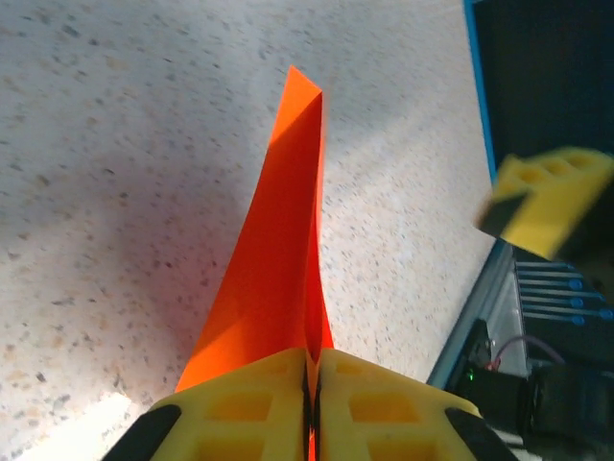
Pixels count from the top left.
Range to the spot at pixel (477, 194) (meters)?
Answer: About 0.504 m.
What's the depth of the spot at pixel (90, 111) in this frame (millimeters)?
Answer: About 141 mm.
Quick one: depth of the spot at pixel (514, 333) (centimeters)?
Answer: About 65.6 cm.
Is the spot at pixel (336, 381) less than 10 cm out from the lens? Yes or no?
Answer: Yes.
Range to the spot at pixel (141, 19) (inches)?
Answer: About 6.2 in.
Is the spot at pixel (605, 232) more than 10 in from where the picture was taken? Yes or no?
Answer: No.
